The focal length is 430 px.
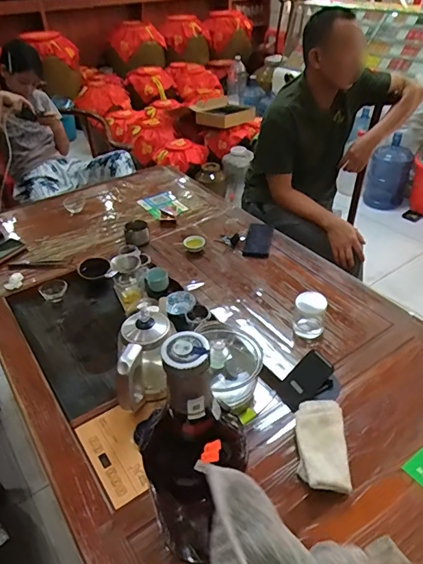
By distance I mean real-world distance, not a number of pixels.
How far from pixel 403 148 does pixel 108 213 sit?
6.118 feet

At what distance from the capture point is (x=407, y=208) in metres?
2.567

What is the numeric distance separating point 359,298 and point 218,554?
818mm

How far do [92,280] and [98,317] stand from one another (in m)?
0.128

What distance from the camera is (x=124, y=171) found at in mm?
1810

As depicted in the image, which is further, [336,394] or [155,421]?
[336,394]

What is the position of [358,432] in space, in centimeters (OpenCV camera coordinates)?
(26.5, 27.1, 77.5)

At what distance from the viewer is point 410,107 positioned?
1516mm

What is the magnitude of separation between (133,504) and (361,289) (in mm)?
711

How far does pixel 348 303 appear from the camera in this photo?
1042 mm

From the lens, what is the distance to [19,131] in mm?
1859

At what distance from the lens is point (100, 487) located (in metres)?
0.730

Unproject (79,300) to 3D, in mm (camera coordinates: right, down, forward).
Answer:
(-340, 49, 1110)

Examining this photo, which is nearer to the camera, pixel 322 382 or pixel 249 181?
pixel 322 382

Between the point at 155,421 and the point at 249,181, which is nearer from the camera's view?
the point at 155,421

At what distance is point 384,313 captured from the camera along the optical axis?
99.6 centimetres

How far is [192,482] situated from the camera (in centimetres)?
51.0

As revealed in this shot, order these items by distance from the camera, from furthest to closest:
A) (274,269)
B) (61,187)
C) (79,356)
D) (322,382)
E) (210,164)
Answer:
(210,164) → (61,187) → (274,269) → (79,356) → (322,382)

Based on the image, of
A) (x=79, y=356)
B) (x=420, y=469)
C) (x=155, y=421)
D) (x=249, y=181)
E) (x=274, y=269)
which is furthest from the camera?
(x=249, y=181)

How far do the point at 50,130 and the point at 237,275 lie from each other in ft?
4.556

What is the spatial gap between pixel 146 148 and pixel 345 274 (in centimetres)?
202.2

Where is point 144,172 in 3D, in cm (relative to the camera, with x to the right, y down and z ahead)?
(-26.1, -42.7, 168.2)

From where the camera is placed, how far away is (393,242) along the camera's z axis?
2311 millimetres
